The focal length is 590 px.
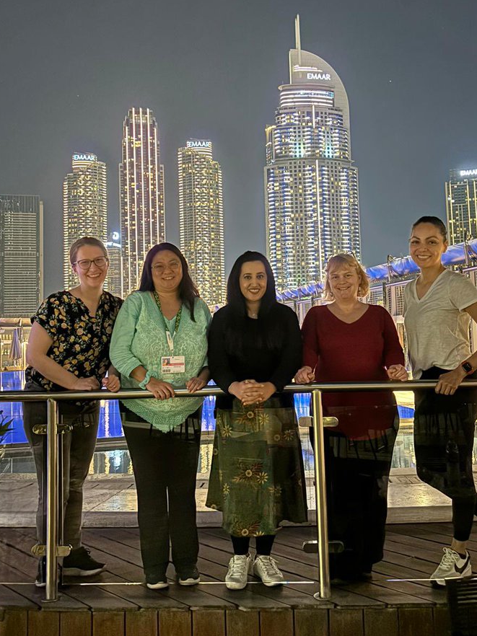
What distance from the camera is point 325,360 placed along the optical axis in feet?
9.00

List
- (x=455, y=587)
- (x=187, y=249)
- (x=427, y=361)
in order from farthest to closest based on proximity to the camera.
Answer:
1. (x=187, y=249)
2. (x=427, y=361)
3. (x=455, y=587)

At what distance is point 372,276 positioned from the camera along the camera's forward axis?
49.0 ft

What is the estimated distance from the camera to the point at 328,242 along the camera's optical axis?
219 feet

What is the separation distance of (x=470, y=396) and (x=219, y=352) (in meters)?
1.13

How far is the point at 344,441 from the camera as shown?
2.56 metres

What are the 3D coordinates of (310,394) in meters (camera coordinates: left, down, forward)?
(-0.31, 0.32, 2.53)

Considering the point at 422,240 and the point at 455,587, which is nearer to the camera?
the point at 455,587

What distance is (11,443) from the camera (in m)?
2.82

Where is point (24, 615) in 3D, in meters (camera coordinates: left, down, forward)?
(0.91, 1.26, 2.61)

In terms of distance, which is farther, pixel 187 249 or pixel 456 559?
pixel 187 249

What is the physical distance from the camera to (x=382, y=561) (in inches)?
105

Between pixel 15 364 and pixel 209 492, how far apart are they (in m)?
19.0

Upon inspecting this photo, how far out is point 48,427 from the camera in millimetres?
2686

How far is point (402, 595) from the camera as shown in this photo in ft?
8.32

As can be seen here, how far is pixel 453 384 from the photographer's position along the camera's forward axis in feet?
8.15

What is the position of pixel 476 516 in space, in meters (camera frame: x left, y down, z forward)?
(-1.06, 0.88, 2.64)

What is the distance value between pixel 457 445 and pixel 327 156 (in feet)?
240

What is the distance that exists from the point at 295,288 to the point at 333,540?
17219 millimetres

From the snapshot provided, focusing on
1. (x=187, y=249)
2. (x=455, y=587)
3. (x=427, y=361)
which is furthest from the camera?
(x=187, y=249)

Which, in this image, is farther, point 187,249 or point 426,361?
point 187,249

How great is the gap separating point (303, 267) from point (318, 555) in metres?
64.1

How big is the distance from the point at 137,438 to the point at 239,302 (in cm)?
77
